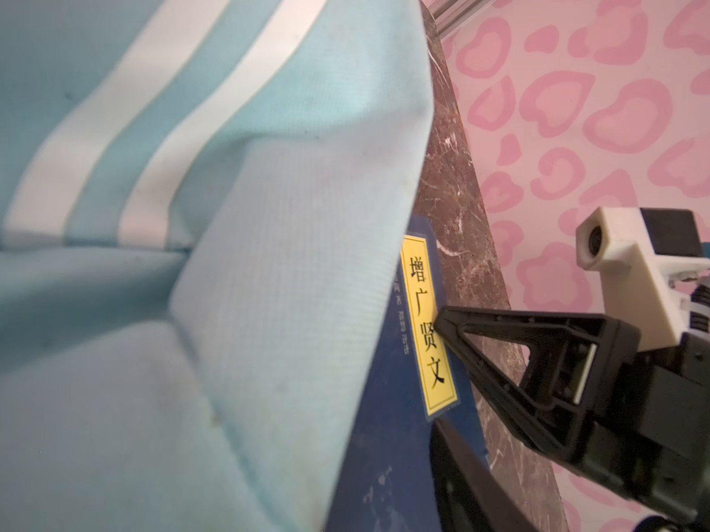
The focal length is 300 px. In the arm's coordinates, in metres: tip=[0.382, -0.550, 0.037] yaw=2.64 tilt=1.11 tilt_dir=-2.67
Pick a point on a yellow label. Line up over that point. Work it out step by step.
Yellow label: at (431, 357)
Going straight down, the gripper lands at: (322, 434)
Gap right in the image: about 0.083 m
Gap up in the image: about 0.029 m
Image right, in the arm's axes = (cos(yaw), sin(yaw)) = (cos(2.64), sin(2.64)) = (-0.877, 0.481)
Image up, in the arm's axes = (-sin(yaw), cos(yaw)) = (-0.481, -0.877)
Move = gap right * image right + gap up * image up = 0.083 * (-0.877, 0.481) + 0.029 * (-0.481, -0.877) = (-0.087, 0.014) m
New position = tip + move = (0.382, -0.550) + (-0.087, 0.014) = (0.295, -0.536) m
Length of the move = sqrt((-0.087)^2 + 0.014^2) = 0.088 m
Lined up before moving (within 0.02 m)? 0.088 >= 0.02, so no
